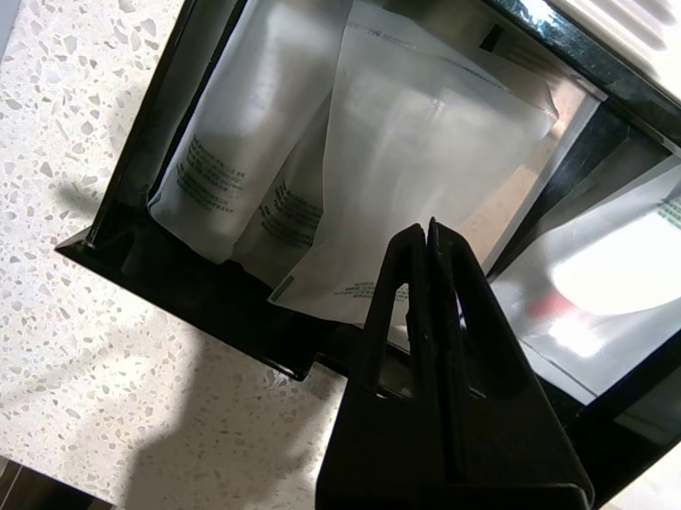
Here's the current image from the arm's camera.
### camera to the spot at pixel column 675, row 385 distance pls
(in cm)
18.1 cm

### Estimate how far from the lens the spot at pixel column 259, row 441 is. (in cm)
24.5 cm

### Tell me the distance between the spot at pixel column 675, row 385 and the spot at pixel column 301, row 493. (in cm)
17.9 cm

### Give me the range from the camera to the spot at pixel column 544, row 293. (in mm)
180 mm

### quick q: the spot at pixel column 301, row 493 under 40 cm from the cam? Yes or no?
yes

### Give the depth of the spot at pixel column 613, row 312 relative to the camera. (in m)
0.174 m

